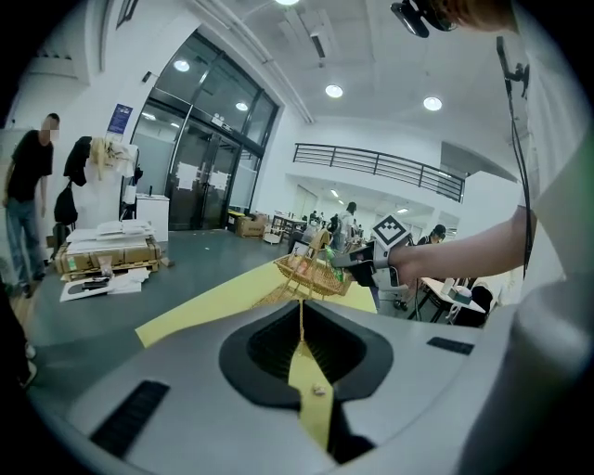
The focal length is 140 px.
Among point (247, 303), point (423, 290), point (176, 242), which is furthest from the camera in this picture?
point (423, 290)

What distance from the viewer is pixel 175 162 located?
2.106m

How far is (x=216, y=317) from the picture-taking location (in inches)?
14.35

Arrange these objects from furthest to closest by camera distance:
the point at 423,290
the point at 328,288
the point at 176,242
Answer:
the point at 423,290 > the point at 176,242 > the point at 328,288

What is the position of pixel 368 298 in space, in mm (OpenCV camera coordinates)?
(408, 376, 736)

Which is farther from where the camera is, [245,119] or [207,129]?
[245,119]

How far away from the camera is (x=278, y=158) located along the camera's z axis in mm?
4511

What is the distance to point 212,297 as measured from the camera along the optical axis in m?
0.440

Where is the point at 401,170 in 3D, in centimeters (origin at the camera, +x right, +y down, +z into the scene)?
(330.8, -207.6, 369.5)

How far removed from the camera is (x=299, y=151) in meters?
5.092

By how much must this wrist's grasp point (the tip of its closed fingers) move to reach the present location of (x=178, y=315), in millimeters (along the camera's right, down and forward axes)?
(-366, 190, 198)

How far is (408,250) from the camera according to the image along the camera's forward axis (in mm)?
237

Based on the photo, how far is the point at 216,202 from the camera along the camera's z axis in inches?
131.25

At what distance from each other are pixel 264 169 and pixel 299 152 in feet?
6.077

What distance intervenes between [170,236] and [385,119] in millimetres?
6894

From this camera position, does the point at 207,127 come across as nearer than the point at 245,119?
Yes

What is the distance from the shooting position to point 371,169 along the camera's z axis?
4104mm

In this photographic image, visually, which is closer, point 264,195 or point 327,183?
point 264,195

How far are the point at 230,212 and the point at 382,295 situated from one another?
166.86 inches

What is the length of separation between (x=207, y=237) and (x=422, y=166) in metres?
6.479

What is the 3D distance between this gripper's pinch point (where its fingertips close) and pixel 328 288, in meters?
0.248

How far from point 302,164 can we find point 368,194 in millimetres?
2674

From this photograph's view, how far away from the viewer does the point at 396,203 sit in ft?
14.570

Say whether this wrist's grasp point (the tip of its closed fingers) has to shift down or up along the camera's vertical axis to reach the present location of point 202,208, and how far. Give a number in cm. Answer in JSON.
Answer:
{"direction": "up", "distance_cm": 69.7}

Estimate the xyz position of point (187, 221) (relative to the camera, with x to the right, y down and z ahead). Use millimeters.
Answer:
(-2586, -308, 2748)

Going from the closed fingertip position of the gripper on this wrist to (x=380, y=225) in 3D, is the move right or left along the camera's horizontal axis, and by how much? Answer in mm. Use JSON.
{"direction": "right", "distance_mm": 169}

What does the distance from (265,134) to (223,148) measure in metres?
1.837
